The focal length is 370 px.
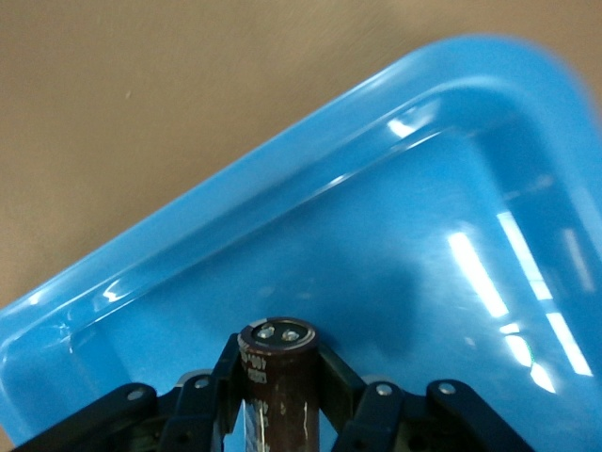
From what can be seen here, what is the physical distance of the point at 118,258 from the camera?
0.452 ft

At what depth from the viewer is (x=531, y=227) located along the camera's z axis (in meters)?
0.129

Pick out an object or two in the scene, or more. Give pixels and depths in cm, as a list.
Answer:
- dark capacitor (278, 378): 12.2 cm
- tray floor (395, 273): 14.9 cm

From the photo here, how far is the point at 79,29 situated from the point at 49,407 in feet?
0.571

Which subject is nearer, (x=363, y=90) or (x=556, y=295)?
(x=363, y=90)

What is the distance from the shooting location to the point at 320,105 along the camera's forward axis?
0.144m

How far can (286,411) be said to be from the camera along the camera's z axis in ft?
0.408

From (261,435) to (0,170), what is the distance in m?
0.177

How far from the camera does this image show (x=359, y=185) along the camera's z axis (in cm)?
14.4

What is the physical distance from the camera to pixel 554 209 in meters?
0.114

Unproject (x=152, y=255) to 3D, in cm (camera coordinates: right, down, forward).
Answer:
(-5.7, 1.0, 13.7)

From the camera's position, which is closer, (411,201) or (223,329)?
(411,201)

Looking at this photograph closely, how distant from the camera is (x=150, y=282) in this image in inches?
6.54

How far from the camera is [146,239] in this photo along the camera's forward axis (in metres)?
0.134

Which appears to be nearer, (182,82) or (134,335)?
(182,82)

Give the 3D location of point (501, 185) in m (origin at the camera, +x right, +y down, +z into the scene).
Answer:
(0.071, -0.016, 0.131)

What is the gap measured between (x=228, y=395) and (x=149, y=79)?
13.2cm

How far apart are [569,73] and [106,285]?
191 millimetres
